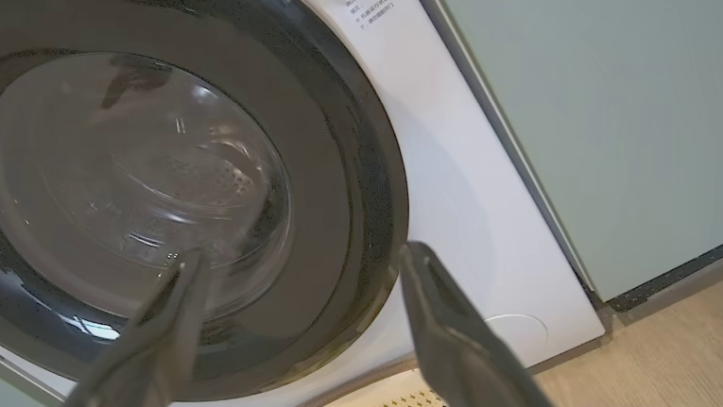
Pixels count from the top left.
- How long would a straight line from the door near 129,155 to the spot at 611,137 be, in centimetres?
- Close to 43.0 cm.
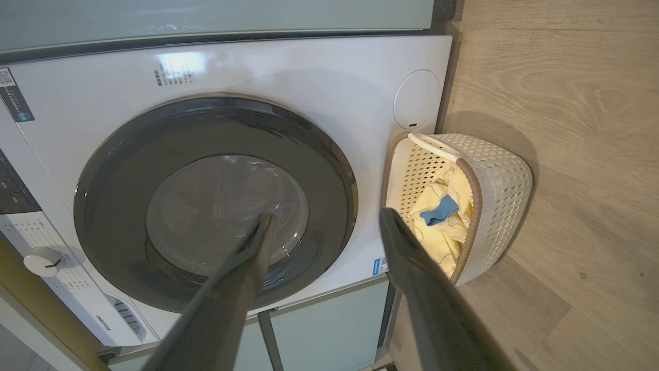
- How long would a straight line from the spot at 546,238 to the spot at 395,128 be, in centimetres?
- Close to 31.4 cm.
